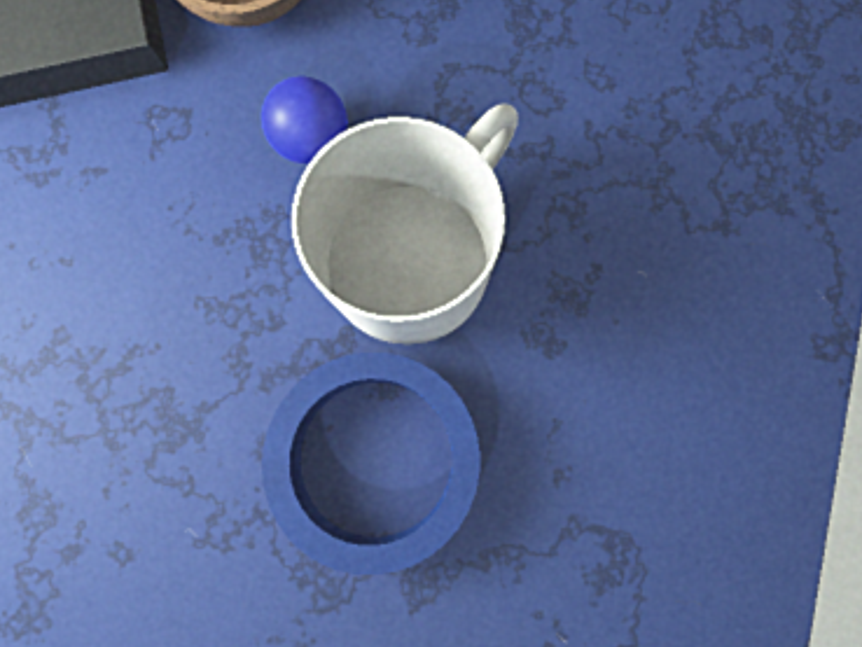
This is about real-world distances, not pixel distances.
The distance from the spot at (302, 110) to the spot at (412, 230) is 7.9 cm.
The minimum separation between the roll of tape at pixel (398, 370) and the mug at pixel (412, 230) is 0.8 cm.
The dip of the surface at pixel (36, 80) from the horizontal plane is 89 degrees.
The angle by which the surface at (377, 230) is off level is 0 degrees.
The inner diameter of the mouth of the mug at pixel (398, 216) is 8.4 cm.
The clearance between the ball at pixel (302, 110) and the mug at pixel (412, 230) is 2.4 cm.
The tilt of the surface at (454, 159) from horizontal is 90 degrees.
